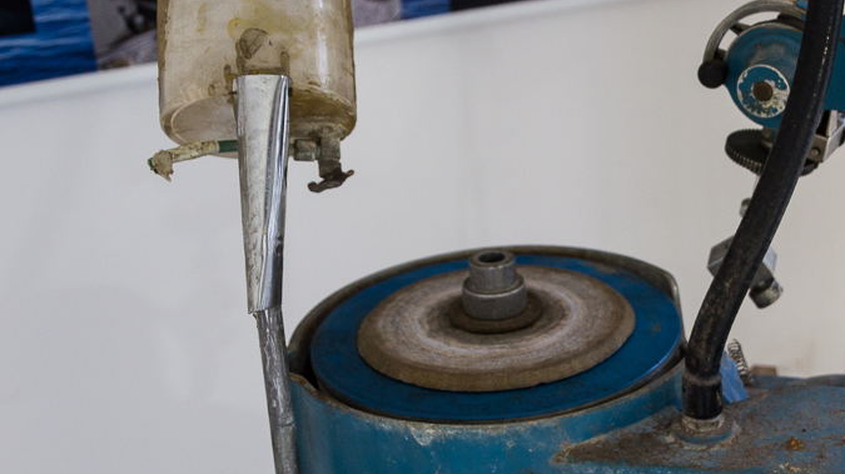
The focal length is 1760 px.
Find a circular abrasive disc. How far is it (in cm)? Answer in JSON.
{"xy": [495, 355], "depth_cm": 95.0}
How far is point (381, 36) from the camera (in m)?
1.403
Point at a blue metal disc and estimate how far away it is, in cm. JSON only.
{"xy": [495, 404], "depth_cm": 91.6}
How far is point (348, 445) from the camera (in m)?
0.916
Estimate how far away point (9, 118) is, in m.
1.266
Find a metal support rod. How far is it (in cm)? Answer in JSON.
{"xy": [269, 267], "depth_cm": 88.0}
